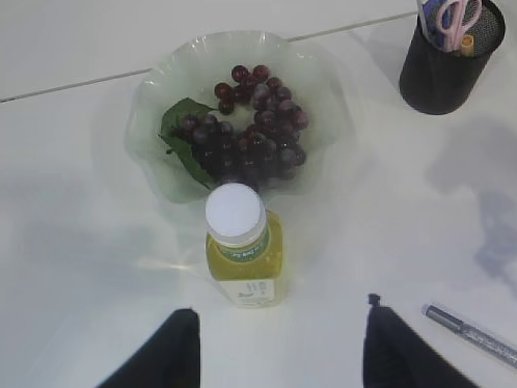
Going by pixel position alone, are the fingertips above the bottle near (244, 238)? no
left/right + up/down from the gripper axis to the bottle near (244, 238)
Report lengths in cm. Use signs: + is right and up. [-2.2, -6.3]
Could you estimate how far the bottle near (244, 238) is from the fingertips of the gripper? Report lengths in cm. 21.3
